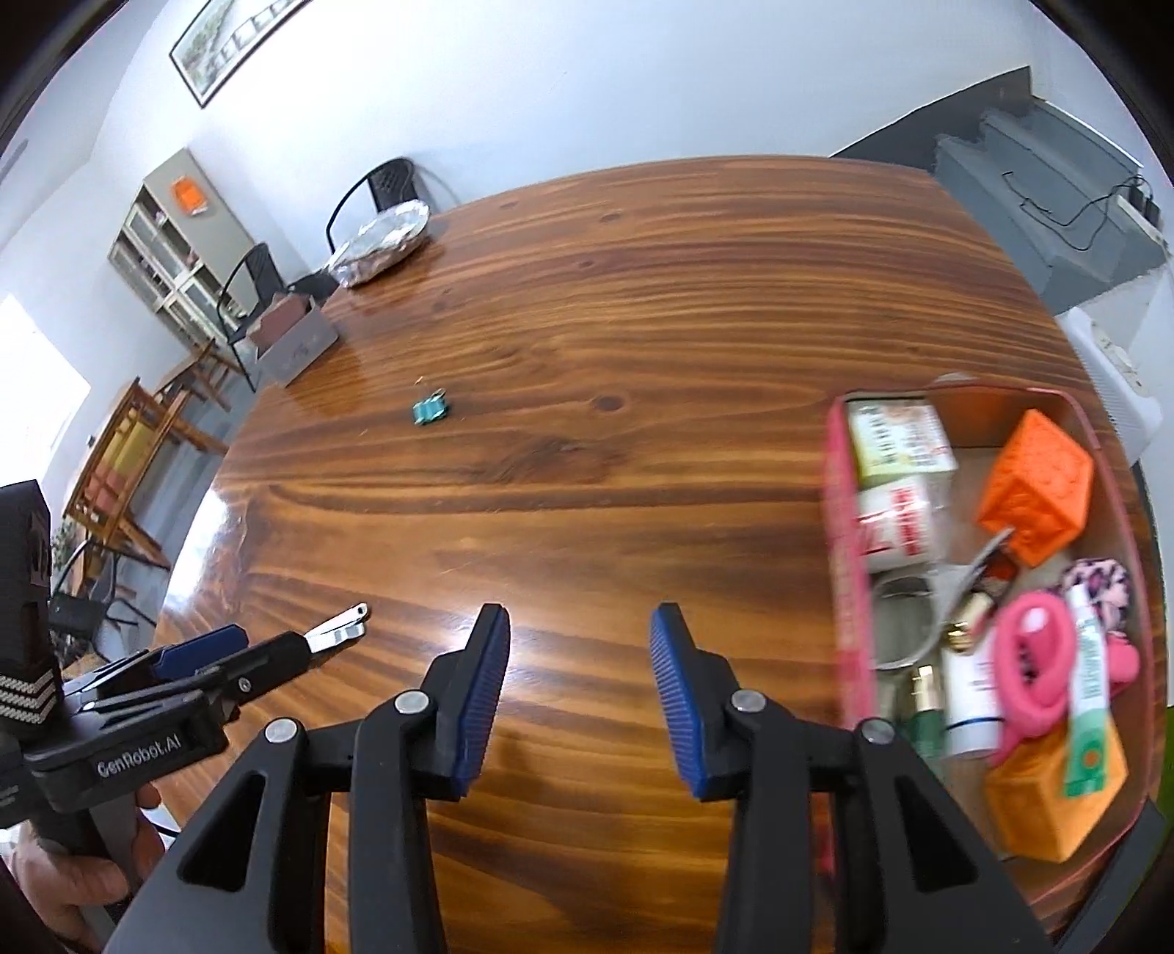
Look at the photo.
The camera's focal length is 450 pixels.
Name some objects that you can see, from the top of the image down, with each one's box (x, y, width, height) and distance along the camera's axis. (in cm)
- gray storage box: [248, 296, 91, 90], 46.6 cm
- teal binder clip: [412, 390, 37, 36], 34.5 cm

